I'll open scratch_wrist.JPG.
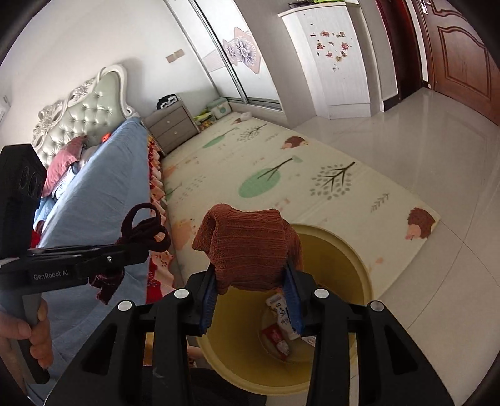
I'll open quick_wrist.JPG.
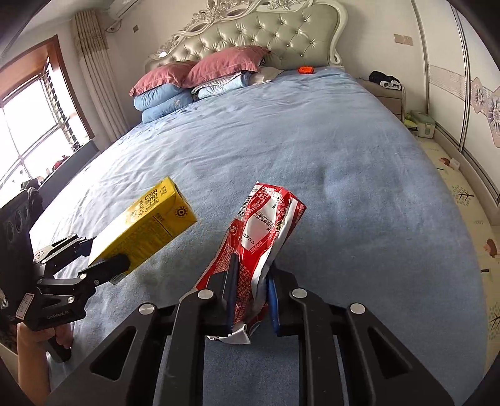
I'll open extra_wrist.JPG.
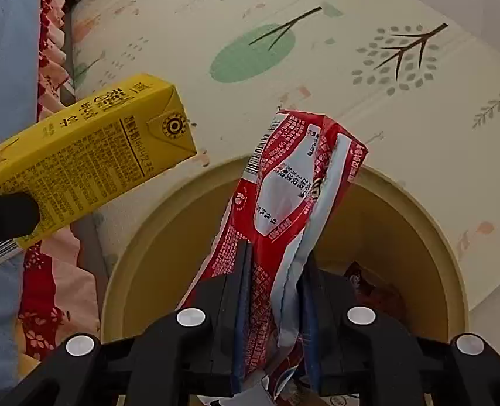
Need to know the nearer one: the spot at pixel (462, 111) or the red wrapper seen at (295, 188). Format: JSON {"estimate": "red wrapper seen at (295, 188)"}
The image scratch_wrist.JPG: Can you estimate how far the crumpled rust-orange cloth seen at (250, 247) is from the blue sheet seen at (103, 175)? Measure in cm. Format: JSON {"estimate_cm": 66.8}
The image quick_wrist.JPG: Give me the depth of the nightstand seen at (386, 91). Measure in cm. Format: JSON {"estimate_cm": 90.8}
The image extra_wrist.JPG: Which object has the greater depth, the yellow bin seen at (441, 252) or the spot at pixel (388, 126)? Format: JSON {"estimate": "spot at pixel (388, 126)"}
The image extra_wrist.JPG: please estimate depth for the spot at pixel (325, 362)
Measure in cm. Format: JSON {"estimate_cm": 7.2}
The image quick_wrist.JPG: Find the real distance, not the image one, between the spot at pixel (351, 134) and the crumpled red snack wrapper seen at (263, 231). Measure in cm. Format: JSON {"estimate_cm": 28.7}
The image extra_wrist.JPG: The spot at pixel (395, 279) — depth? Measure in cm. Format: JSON {"estimate_cm": 38.1}
